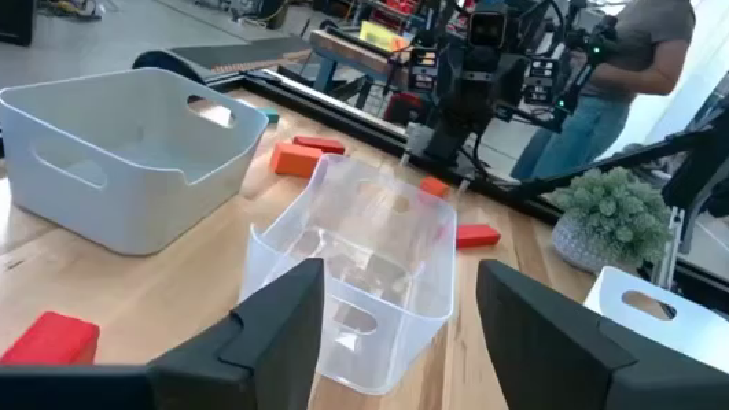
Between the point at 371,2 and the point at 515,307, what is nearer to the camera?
the point at 515,307

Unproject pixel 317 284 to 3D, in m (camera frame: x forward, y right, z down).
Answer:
(0.092, -0.010, 0.016)

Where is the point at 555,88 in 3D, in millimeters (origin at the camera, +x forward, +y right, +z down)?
(550, 238, -146)

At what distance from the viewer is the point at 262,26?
4024mm

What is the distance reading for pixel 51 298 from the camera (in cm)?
27.7

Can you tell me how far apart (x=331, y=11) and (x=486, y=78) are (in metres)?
3.227

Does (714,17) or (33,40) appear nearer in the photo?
(33,40)

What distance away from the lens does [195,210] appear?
1.210 feet

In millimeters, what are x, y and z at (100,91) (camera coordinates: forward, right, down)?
(394, -234, -101)

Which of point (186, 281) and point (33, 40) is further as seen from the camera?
point (33, 40)

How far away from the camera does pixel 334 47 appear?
1576 millimetres

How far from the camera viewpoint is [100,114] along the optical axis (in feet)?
1.330

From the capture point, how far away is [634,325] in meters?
0.464

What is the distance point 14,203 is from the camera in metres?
0.333

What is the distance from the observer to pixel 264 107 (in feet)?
2.354

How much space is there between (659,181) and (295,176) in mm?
542

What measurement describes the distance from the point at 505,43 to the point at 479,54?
3.8 centimetres

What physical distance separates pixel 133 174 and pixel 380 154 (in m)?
0.499

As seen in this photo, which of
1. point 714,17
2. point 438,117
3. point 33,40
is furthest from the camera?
point 714,17

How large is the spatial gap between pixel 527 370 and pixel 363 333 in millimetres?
204

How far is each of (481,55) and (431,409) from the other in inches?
18.35

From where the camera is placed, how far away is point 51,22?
118.71 inches

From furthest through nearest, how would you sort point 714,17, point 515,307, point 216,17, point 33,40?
point 216,17, point 714,17, point 33,40, point 515,307
